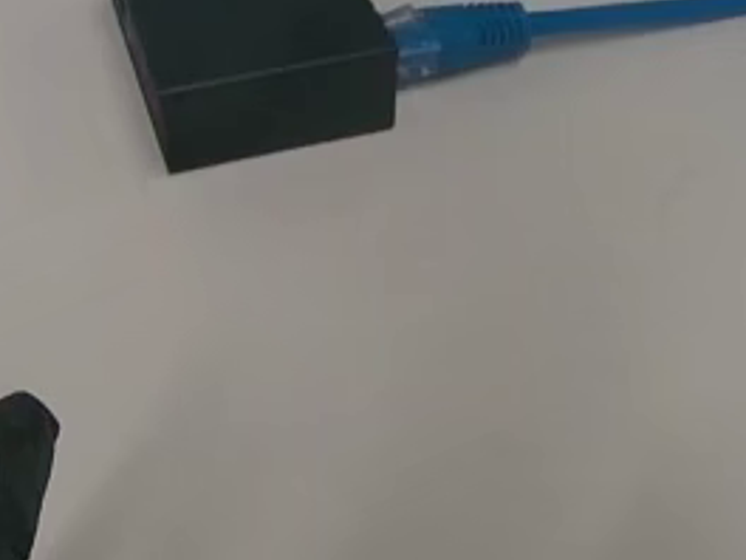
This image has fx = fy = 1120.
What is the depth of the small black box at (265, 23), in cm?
20.0
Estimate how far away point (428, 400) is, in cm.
16.9
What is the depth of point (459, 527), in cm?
15.4
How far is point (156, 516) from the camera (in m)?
0.156
